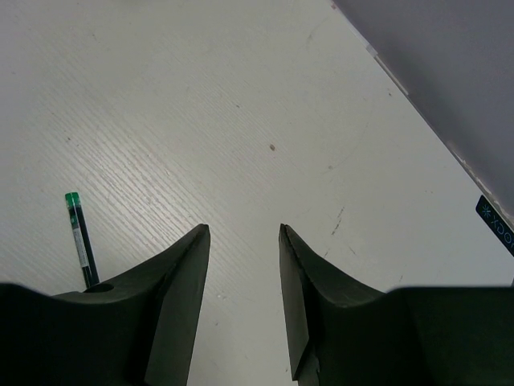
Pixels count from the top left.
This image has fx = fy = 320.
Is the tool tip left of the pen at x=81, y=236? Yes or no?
no
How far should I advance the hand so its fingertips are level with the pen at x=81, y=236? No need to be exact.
roughly 2 in
